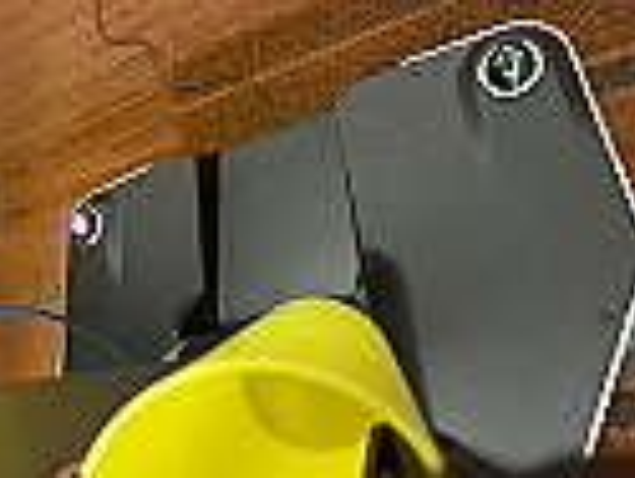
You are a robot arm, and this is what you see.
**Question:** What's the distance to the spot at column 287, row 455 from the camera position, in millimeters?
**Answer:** About 167 mm

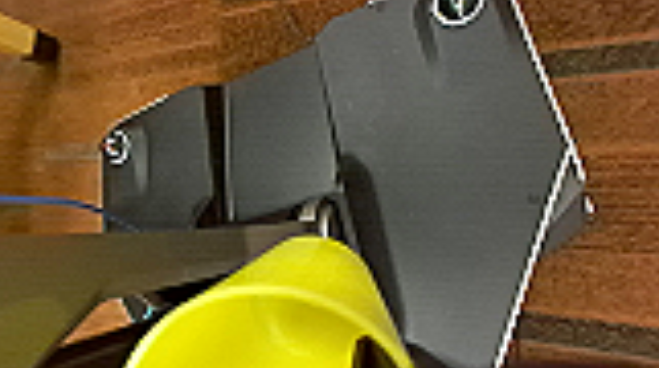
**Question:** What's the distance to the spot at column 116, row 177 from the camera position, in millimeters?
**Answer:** About 637 mm

